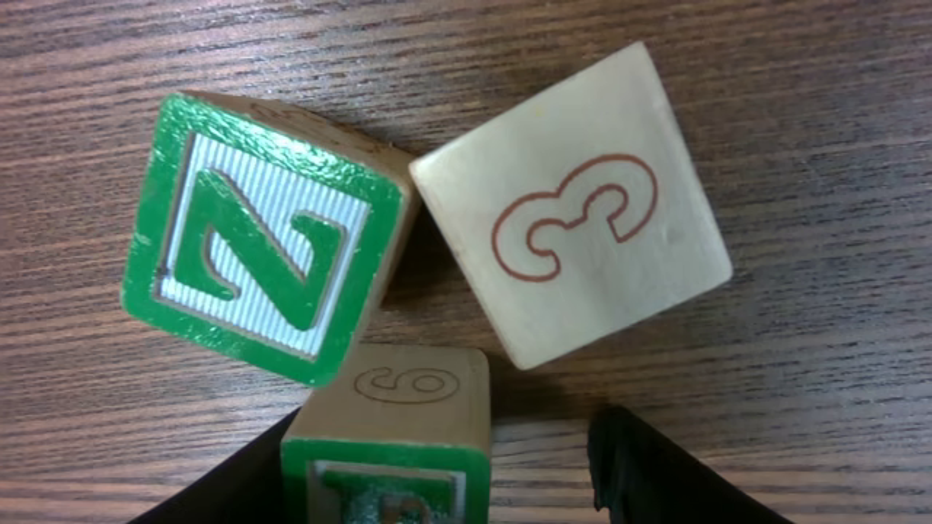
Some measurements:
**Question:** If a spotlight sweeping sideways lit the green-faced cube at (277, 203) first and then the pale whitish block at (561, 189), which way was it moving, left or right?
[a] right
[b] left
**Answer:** a

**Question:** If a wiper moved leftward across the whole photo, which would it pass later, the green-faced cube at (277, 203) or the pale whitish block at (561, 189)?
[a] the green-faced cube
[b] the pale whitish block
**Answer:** a

